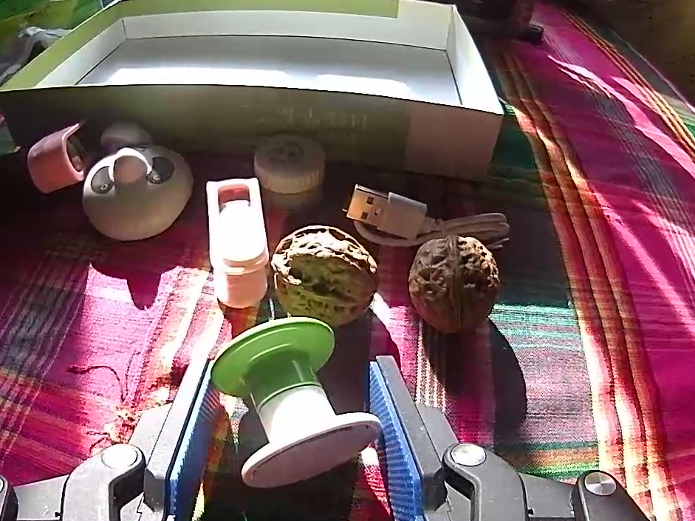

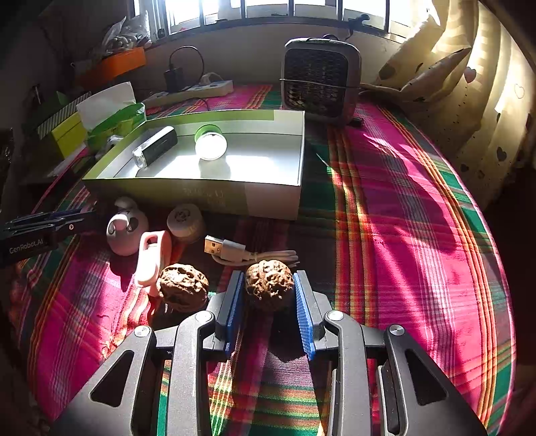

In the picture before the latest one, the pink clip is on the left.
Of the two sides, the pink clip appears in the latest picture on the left.
